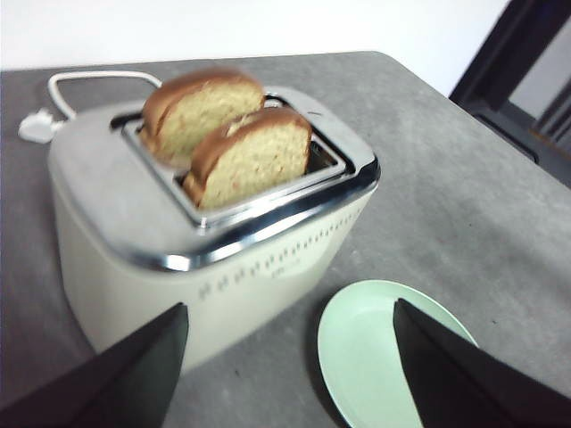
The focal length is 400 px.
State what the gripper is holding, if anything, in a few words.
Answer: Nothing, it's empty
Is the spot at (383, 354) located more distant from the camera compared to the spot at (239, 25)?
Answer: Nope
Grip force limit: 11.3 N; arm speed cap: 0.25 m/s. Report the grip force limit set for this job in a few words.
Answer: 11.3 N
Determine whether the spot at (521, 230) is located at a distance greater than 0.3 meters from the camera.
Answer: Yep
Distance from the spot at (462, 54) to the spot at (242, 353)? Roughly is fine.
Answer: 1.50 meters
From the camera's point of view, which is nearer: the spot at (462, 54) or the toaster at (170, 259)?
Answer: The toaster at (170, 259)
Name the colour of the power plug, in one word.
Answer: White
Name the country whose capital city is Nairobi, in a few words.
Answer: Kenya
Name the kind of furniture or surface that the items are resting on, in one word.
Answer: Table
